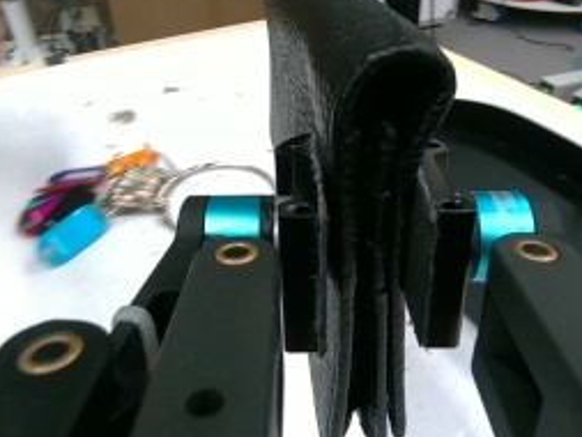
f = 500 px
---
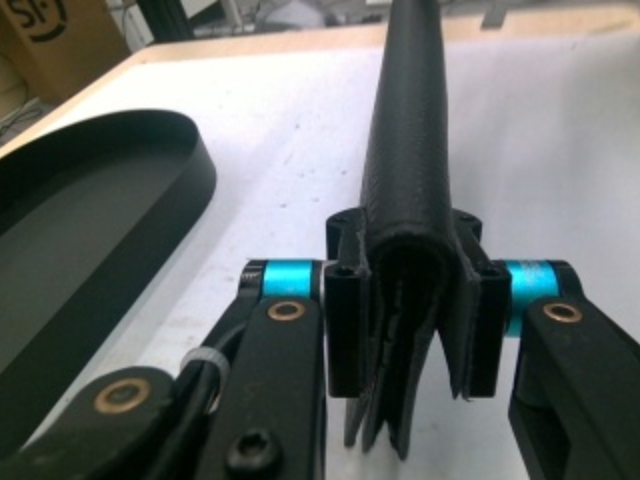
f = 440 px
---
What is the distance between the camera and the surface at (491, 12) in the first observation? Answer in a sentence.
The camera sees the surface at (491, 12) in the first observation at a depth of 2.655 metres.
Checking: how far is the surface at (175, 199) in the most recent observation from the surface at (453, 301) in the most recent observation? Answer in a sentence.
A straight line from the surface at (175, 199) in the most recent observation to the surface at (453, 301) in the most recent observation would be 0.196 metres long.
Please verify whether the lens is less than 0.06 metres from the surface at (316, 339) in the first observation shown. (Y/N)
N
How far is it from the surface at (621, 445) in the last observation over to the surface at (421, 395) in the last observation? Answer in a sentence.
The direct distance between the surface at (621, 445) in the last observation and the surface at (421, 395) in the last observation works out to 0.117 metres.
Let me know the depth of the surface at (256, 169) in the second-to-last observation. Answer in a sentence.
Measured from the camera, the surface at (256, 169) in the second-to-last observation is 0.391 metres away.
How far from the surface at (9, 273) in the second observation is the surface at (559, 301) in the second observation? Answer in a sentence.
The Euclidean distance from the surface at (559, 301) in the second observation to the surface at (9, 273) in the second observation measures 0.301 metres.
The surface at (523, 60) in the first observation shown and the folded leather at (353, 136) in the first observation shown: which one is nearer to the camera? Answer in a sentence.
Comparing how far the surface at (523, 60) in the first observation shown and the folded leather at (353, 136) in the first observation shown are from the camera, the nearer is the folded leather at (353, 136) in the first observation shown.
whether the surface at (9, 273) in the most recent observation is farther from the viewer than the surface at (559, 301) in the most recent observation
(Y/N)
Y
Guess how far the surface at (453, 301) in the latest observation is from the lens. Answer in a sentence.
The distance from the camera to the surface at (453, 301) in the latest observation is 0.083 metres.
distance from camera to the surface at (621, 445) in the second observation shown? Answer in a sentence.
The estimated depth of the surface at (621, 445) in the second observation shown from the camera is 0.044 metres.
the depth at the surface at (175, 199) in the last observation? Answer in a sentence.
Seen from the camera, the surface at (175, 199) in the last observation lies at a depth of 0.245 metres.
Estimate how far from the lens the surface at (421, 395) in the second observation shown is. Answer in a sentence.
The camera's distance to the surface at (421, 395) in the second observation shown comes out to 0.156 metres.
